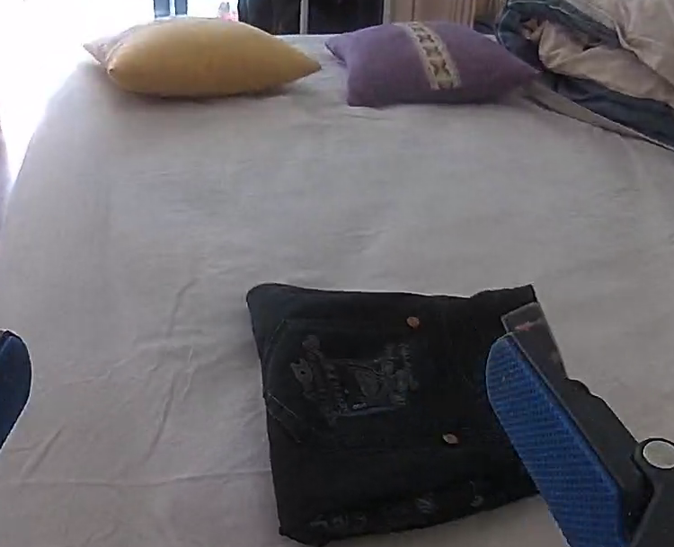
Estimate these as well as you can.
which is deeper the spot at pixel (627, 521) or the spot at pixel (172, 262)

It's the spot at pixel (172, 262).

Estimate the camera's range to the spot at pixel (166, 244).

It's 61.5 centimetres away.

What's the as-the-crow-flies distance from the spot at pixel (166, 244) to the spot at pixel (172, 262)?

It comes to 3.8 centimetres.

Straight-line distance, the spot at pixel (124, 527) to the spot at pixel (242, 529)?

About 8.2 centimetres.

Say which is nearer to the lens: the spot at pixel (146, 448) or the spot at pixel (573, 9).

The spot at pixel (146, 448), I think.

Checking: how far is the spot at pixel (146, 448) from the spot at pixel (627, 521)?

38.8 centimetres or so.

Please tell me the depth of the spot at pixel (242, 529) as seen from the camera.

That's 35.7 centimetres.

i need the depth for the spot at pixel (124, 527)

Looks like 34.3 centimetres.

